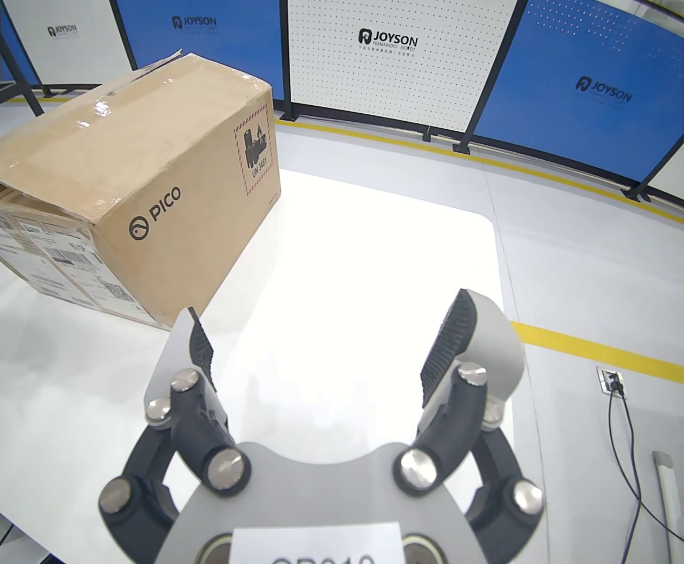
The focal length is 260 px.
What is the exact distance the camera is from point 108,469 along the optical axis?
8.52 inches

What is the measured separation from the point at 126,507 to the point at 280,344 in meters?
0.24

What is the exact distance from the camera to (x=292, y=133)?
6.712 feet

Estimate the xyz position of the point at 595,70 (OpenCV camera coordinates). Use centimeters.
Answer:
(178.1, -148.6, 151.8)

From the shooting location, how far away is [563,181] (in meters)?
1.97

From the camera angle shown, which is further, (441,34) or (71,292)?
(441,34)

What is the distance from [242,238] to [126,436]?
0.821 ft

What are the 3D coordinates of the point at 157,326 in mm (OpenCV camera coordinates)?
(-200, 45, 293)

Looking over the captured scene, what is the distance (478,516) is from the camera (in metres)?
0.07

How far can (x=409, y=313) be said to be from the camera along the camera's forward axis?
0.34 m

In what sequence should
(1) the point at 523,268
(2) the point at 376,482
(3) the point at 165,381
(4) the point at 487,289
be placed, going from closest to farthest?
(2) the point at 376,482 < (3) the point at 165,381 < (4) the point at 487,289 < (1) the point at 523,268

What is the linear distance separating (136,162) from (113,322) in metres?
0.20

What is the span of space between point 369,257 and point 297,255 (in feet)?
0.35

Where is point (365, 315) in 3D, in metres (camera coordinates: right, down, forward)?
(0.038, 0.039, 0.330)

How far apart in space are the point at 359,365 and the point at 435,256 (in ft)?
0.71

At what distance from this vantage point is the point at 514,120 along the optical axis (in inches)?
75.60

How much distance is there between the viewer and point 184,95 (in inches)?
10.63

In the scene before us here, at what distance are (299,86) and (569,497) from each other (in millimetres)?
2899

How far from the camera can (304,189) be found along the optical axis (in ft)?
1.54

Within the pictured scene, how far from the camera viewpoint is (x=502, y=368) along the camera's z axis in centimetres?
7.9

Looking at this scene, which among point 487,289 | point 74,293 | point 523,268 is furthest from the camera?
point 523,268

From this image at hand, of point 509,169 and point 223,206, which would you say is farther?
point 509,169

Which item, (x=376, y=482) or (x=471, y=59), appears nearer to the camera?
(x=376, y=482)
